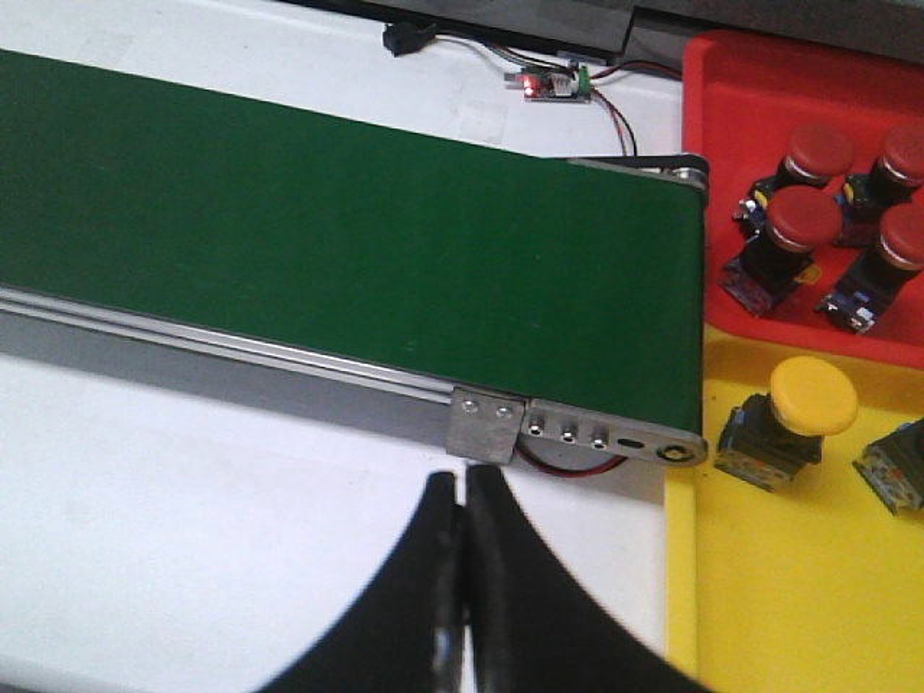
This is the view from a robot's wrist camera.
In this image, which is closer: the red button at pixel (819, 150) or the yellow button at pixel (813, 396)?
It's the yellow button.
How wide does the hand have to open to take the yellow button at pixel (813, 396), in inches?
The yellow button at pixel (813, 396): about 1.4 in.
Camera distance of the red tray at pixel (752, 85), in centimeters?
It's roughly 52.4 cm from the lens.
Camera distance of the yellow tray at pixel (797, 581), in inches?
Roughly 13.5 in from the viewpoint.
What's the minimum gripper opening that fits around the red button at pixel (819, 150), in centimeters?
3.5 cm or so.
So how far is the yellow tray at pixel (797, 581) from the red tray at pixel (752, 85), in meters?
That's roughly 0.353 m.
